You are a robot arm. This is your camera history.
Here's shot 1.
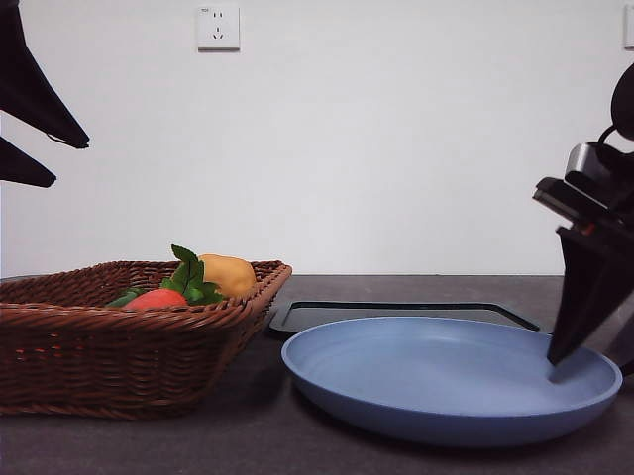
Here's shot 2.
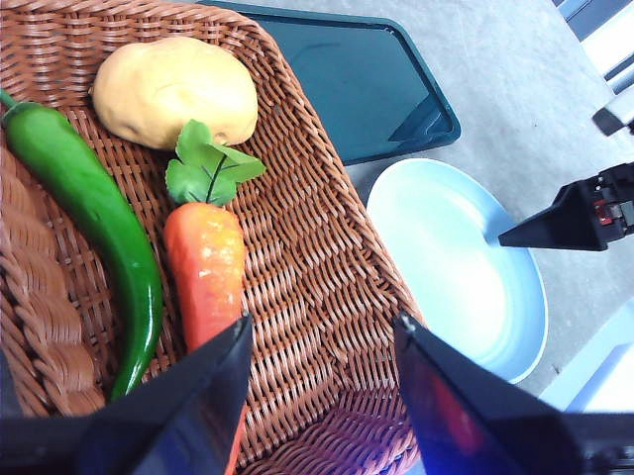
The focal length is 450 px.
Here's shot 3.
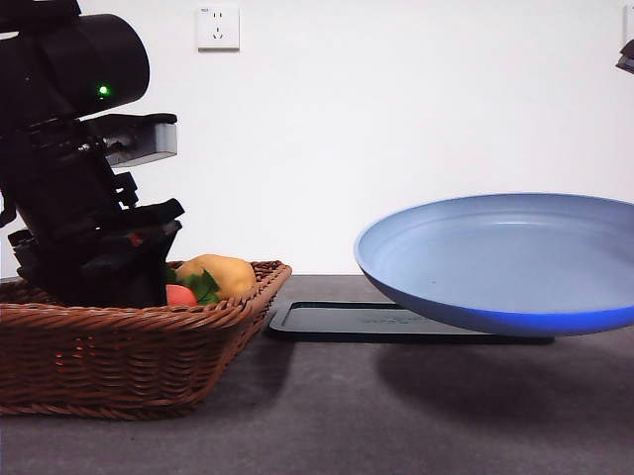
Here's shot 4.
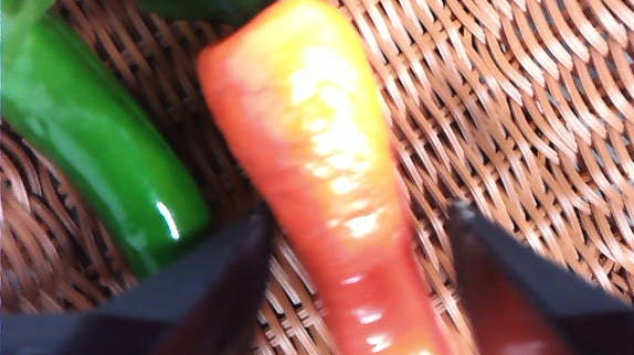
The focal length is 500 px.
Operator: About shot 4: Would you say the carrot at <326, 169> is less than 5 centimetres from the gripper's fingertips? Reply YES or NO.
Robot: YES
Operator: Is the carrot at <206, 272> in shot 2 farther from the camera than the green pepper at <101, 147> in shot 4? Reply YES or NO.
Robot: YES
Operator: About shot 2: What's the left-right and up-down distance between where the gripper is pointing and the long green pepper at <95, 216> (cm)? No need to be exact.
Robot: 11 left and 0 up
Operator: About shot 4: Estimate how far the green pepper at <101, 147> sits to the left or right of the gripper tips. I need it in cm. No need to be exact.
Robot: 6 left
